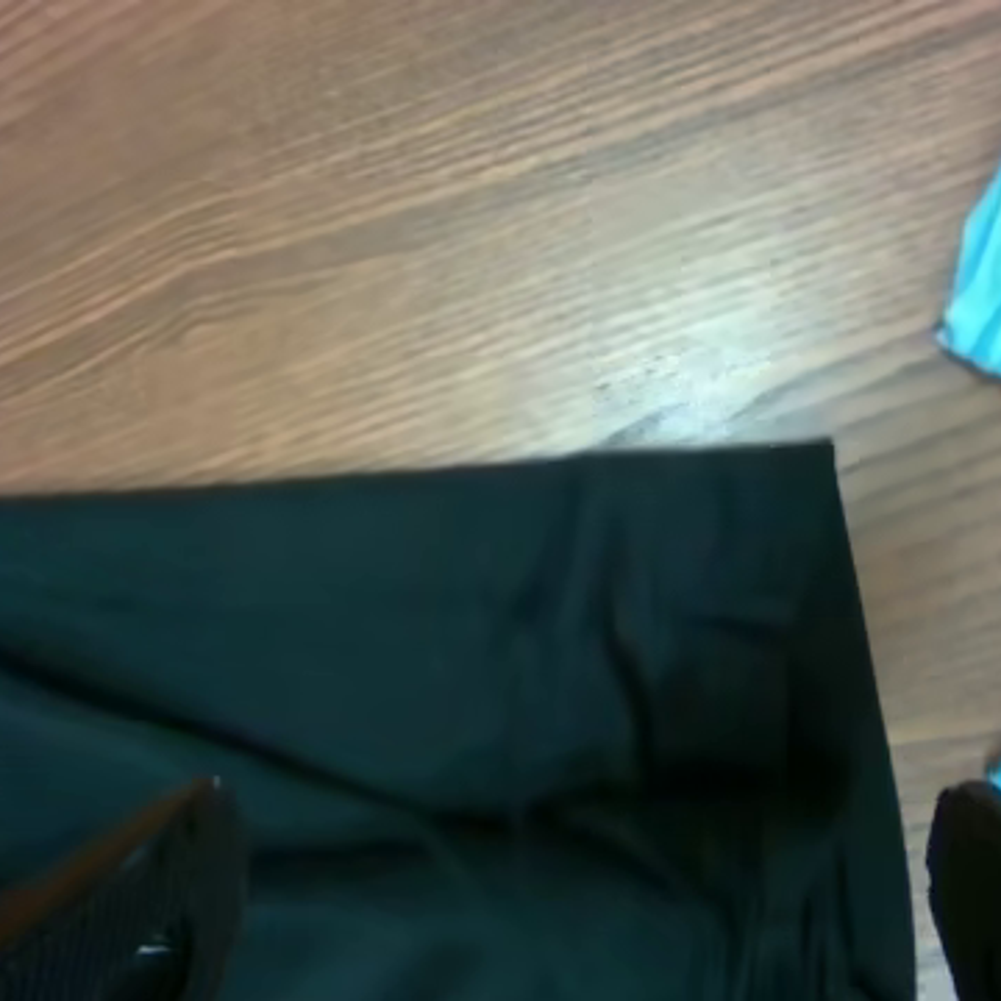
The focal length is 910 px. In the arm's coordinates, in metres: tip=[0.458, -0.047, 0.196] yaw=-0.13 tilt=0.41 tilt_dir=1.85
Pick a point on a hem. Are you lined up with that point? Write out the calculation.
Hem: at (763, 640)
Spot straight below the gripper: (695, 574)
Gap right in the image ≈ 0.022 m
Gap up in the image ≈ -0.020 m
Image right, in the arm's axes = (cos(yaw), sin(yaw)) = (cos(-0.13), sin(-0.13)) = (0.992, -0.130)
Image up, in the arm's axes = (-sin(yaw), cos(yaw)) = (0.130, 0.992)
Move = gap right * image right + gap up * image up = 0.022 * (0.992, -0.130) + (-0.020) * (0.130, 0.992) = (0.019, -0.023) m
Goal = tip + move = (0.458, -0.047) + (0.019, -0.023) = (0.477, -0.070) m
Distance to move = sqrt(0.019^2 + (-0.023)^2) = 0.030 m
Lined up (within 0.02 m)? 0.030 >= 0.02, so no
